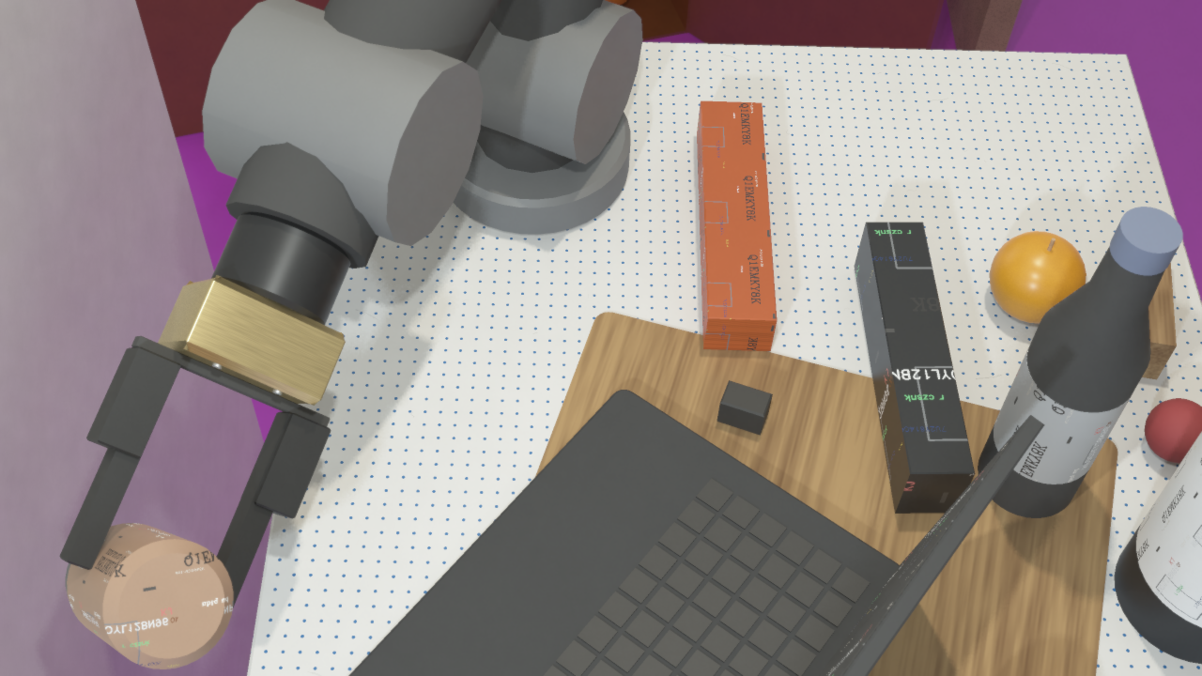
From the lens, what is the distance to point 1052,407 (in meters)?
0.796

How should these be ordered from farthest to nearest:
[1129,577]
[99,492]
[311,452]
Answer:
[1129,577], [311,452], [99,492]

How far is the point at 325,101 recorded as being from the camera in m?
0.744

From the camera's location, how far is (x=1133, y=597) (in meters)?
0.831

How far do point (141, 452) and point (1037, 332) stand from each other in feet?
1.552

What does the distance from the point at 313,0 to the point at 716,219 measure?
3.846 ft

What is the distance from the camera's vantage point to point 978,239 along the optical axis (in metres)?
1.013

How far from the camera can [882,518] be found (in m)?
0.877

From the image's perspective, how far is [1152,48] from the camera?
2269 mm

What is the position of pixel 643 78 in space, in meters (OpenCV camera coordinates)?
(0.032, -0.195, 1.098)

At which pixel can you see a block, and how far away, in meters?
[744,407], 0.894 meters

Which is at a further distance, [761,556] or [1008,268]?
[1008,268]

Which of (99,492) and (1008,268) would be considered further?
(1008,268)

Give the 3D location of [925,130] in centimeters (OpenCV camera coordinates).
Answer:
(23.8, -15.2, 107.4)

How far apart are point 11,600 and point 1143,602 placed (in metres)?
0.665

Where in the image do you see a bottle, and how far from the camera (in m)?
(1084, 367), 0.765 m

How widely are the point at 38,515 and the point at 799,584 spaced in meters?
0.480

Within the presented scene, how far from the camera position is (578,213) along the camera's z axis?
994mm

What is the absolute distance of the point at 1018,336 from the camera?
96.4 centimetres
